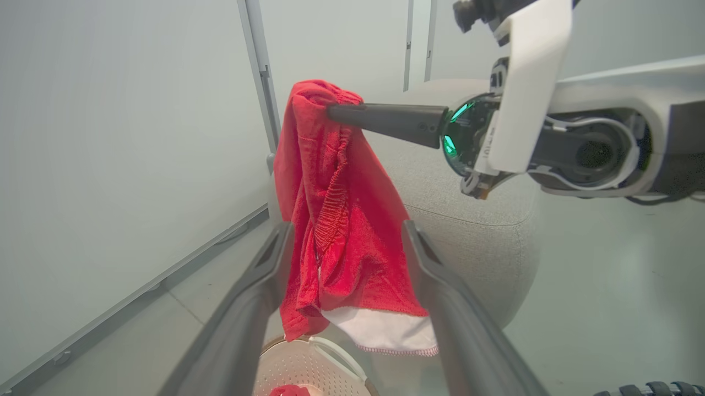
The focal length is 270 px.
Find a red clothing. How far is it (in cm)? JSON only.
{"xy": [341, 205], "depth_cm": 21.4}
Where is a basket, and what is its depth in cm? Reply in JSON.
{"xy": [304, 362], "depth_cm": 47.9}
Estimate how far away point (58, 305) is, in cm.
52.2
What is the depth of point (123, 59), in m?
0.51
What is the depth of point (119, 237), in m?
0.59
